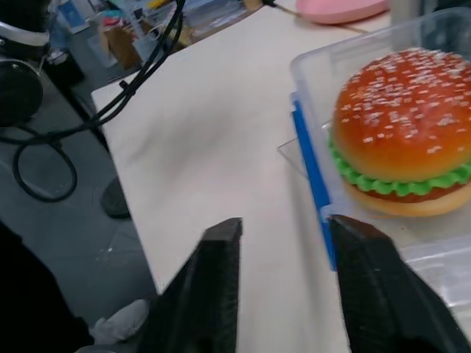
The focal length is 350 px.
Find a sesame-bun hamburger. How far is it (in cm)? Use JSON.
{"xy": [417, 136], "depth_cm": 18.7}
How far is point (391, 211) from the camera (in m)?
0.218
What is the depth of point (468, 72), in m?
0.203
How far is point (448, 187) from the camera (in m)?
0.198
